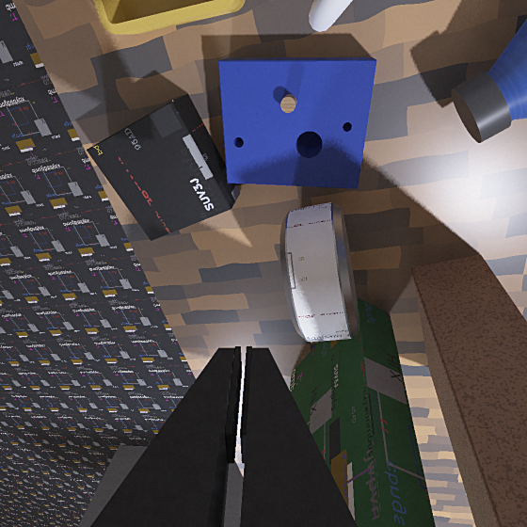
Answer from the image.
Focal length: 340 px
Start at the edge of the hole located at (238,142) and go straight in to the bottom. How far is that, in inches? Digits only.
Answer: 0.3
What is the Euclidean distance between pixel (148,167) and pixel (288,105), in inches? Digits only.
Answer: 3.7
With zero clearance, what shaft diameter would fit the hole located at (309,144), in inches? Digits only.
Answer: 0.6
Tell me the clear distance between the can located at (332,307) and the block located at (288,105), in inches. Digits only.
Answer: 0.3
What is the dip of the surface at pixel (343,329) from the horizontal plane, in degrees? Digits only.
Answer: 17
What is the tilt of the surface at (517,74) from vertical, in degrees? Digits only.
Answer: 45
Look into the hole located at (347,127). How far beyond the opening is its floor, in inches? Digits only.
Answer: 0.3
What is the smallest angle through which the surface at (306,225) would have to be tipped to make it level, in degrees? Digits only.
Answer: 74
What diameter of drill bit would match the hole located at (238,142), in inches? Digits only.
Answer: 0.2
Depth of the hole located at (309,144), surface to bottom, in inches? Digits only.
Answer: 0.8
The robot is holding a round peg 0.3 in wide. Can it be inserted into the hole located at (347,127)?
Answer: No.
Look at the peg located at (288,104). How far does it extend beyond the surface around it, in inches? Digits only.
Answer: 0.3
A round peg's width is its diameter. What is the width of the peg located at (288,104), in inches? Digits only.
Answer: 0.3
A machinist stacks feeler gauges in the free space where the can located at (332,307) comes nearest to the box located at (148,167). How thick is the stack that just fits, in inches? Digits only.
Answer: 1.4
